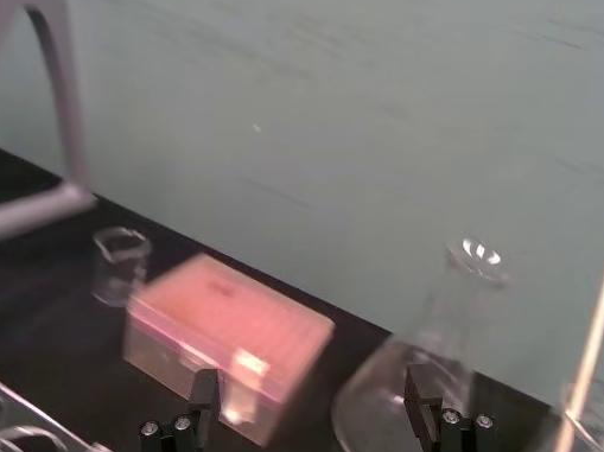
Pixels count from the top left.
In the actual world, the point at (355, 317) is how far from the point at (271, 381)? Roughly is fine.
roughly 0.19 m
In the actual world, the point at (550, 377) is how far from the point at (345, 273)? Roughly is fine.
roughly 0.32 m
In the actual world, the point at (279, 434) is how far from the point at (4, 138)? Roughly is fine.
roughly 0.89 m
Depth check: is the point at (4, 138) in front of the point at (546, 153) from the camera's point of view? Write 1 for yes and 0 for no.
0
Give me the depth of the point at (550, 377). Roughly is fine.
roughly 0.67 m
